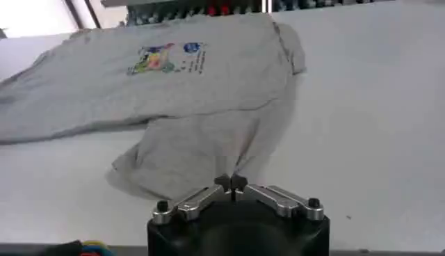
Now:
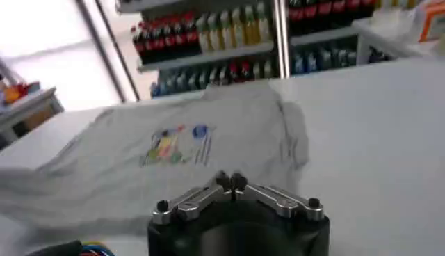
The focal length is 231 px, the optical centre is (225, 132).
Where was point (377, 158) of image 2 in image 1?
[360, 70]
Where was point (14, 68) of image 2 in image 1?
out of view
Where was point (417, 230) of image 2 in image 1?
[386, 128]
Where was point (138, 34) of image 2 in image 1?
out of view
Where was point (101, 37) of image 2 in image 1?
out of view
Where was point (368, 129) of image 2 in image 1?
[356, 43]
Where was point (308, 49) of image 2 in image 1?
out of view
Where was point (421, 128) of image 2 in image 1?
[409, 45]
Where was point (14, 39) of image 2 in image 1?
out of view
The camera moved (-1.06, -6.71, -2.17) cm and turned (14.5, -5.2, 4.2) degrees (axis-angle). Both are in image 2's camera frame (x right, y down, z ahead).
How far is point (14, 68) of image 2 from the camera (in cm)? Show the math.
Same point in image 1: out of view, so can't triangulate
Depth: about 229.8 cm
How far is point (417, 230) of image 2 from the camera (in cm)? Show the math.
Same point in image 1: (386, 128)
Lens distortion: small
With the camera's turn undone = (386, 128) rotated by (-14.5, 5.2, -4.2) degrees = (425, 175)
Shift in y = 175 - 230 = -55 px
Pixels from centre = 175 - 132 = 43 px
Depth = (focal length * move down - pixels from centre * move ahead) / shift = (231 * (-6.71) - 43 * (-2.17)) / (-55) = (-1550.01 - (-93.31)) / (-55) = -1456.7 / (-55) = 26.5 cm
